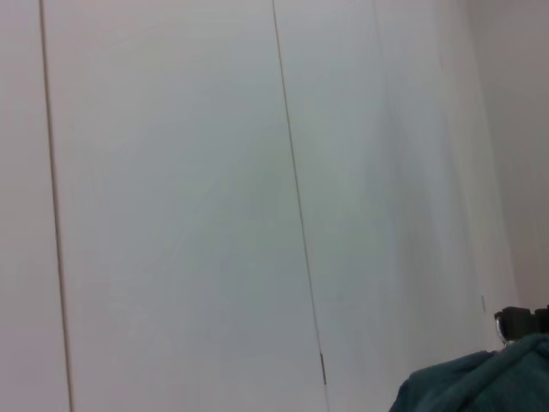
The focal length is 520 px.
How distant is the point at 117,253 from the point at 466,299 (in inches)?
37.42

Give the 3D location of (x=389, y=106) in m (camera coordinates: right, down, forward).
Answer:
(0.247, -0.208, 1.070)

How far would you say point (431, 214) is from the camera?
115.3 cm

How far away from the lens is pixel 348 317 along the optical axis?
0.812m

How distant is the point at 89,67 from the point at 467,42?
140.2 cm

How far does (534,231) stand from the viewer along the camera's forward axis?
1.570 m

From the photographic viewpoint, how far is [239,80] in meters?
0.698

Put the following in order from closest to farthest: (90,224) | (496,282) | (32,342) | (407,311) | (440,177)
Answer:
(32,342)
(90,224)
(407,311)
(440,177)
(496,282)

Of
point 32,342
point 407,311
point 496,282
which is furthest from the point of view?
point 496,282

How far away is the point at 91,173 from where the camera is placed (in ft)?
1.628

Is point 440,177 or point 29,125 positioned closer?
point 29,125

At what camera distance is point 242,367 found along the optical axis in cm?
61.1

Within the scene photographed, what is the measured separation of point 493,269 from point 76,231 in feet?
4.078

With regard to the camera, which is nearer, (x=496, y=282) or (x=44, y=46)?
(x=44, y=46)

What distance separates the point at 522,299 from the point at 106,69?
1.464 meters

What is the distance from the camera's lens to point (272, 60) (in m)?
0.766

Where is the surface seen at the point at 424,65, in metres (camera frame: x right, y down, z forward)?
(0.374, -0.346, 1.269)

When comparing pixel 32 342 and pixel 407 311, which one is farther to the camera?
pixel 407 311

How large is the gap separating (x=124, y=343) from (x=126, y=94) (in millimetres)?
251

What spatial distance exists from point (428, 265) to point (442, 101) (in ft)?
1.563

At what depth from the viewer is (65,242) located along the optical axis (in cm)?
46.4

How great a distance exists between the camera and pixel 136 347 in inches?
19.82

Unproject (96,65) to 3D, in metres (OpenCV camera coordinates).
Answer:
(-0.171, -0.142, 0.522)
